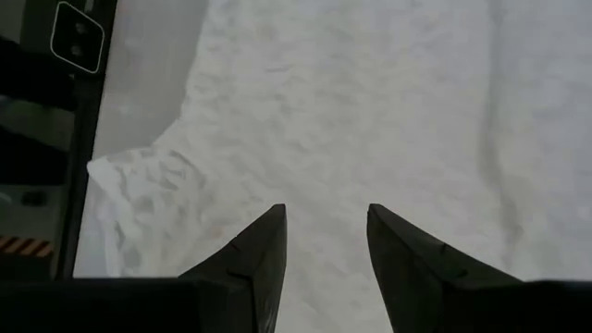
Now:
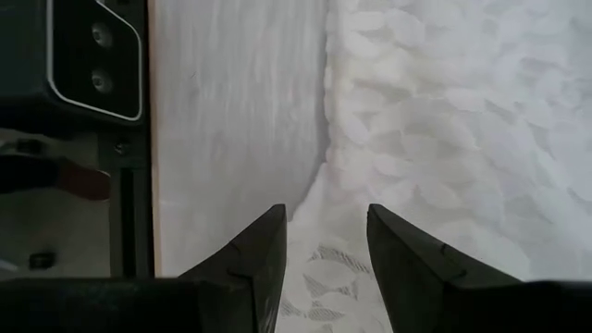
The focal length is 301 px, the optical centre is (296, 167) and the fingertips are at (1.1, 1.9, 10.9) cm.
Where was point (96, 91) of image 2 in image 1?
[73, 54]
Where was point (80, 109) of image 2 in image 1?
[64, 62]
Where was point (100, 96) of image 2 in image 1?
[75, 57]
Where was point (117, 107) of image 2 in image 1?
[84, 64]
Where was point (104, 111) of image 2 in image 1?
[76, 65]
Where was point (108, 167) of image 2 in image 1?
[78, 96]
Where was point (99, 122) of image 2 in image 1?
[73, 70]
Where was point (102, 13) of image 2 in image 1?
[81, 17]
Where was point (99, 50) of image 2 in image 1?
[78, 34]
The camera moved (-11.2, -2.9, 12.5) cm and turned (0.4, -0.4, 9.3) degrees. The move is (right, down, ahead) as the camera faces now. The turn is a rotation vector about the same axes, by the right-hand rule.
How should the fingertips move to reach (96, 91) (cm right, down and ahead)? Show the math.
Same point in image 1: (73, 54)
Lens distortion: small, but the shift is too small to rely on once the turn is undone
Depth by eye ≈ 11.3 cm
Right of the camera = (x - centre x) × depth / focal length = (96 - 296) × 11.3 / 301 = -7.5 cm
Down from the camera = (y - centre y) × depth / focal length = (91 - 167) × 11.3 / 301 = -2.9 cm
From the fingertips = (right, down, depth) - fingertips = (-7.5, -2.9, 11.3) - (1.1, 1.9, 10.9) = (-8.6, -4.8, 0.4) cm
Between the fingers? no
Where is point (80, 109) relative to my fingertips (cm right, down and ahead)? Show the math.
Same point in image 1: (64, 62)
Lens distortion: small, but the shift is too small to rely on once the turn is undone
Depth by eye ≈ 10.6 cm
Right of the camera = (x - centre x) × depth / focal length = (80 - 296) × 10.6 / 301 = -7.6 cm
Down from the camera = (y - centre y) × depth / focal length = (109 - 167) × 10.6 / 301 = -2.0 cm
From the fingertips = (right, down, depth) - fingertips = (-7.6, -2.0, 10.6) - (1.1, 1.9, 10.9) = (-8.7, -3.9, -0.3) cm
Between the fingers? no
